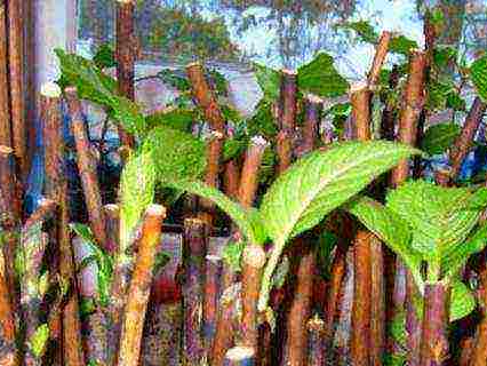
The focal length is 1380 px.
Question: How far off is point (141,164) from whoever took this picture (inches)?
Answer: 17.5 in

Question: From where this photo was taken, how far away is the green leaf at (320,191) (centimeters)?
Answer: 44.1 cm

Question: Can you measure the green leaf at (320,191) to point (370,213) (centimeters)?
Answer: 3.3 cm

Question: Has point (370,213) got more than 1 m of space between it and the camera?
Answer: nope

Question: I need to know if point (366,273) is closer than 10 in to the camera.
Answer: nope

